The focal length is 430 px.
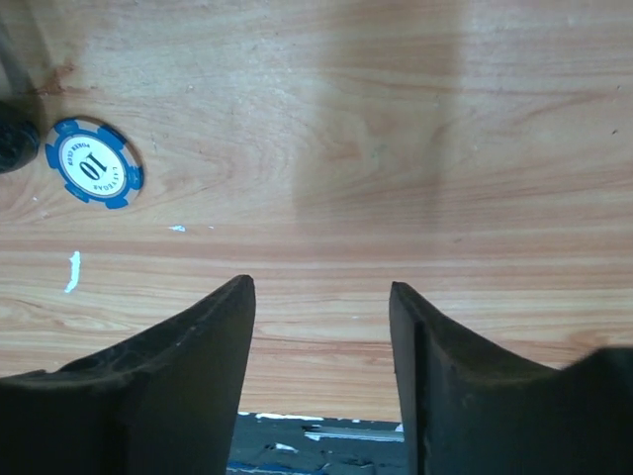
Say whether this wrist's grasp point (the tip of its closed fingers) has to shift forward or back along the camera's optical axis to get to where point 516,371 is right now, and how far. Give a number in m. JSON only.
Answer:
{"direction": "back", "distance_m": 0.082}

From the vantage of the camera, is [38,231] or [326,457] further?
[326,457]

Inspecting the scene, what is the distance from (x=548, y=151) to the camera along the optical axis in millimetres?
144

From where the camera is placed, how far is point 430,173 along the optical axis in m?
0.156

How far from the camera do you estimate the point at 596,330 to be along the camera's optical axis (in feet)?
0.604

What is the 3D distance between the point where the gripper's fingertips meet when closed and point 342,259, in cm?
3.9

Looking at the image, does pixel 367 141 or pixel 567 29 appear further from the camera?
pixel 367 141

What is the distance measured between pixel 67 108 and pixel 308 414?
0.202 meters

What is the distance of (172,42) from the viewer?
14.5 centimetres

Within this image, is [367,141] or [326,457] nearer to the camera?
[367,141]

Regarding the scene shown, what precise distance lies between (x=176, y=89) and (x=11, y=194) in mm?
103

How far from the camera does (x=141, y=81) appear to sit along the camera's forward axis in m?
0.155

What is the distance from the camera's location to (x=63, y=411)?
51 mm

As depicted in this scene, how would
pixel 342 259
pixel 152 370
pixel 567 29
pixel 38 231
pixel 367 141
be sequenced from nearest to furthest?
1. pixel 152 370
2. pixel 567 29
3. pixel 367 141
4. pixel 342 259
5. pixel 38 231

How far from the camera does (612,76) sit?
0.127 metres

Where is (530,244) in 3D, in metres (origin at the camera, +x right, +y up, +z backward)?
(0.086, -0.003, -0.166)

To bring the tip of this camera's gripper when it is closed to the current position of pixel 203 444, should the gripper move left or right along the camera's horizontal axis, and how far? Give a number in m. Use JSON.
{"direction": "left", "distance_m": 0.028}

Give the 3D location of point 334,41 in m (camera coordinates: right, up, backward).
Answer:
(0.006, 0.063, -0.136)

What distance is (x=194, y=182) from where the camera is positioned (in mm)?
176

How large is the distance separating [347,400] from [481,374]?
192 millimetres

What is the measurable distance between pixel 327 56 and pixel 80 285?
0.570ft

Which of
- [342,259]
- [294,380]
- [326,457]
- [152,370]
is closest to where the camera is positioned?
[152,370]

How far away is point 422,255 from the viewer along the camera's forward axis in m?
0.177

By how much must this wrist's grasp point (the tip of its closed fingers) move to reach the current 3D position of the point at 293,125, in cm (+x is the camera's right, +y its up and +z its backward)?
(-1.0, 5.8, -0.5)

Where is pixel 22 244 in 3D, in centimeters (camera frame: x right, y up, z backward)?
(-14.4, -0.4, -21.4)

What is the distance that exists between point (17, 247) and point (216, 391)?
166 millimetres

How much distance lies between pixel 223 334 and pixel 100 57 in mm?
110
